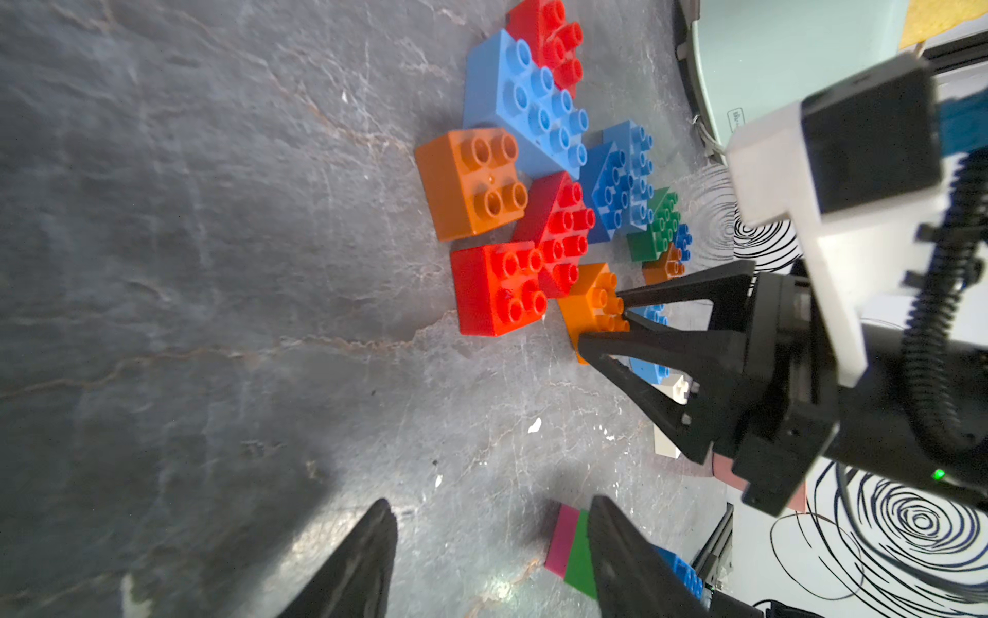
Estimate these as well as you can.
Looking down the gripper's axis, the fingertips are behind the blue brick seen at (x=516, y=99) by 0.094 metres.
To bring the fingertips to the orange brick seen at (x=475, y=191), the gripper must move 0.005 metres left, 0.069 metres up and 0.061 metres forward.
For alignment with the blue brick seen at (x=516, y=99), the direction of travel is right.
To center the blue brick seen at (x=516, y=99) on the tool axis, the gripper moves 0.011 metres right and 0.097 metres up.
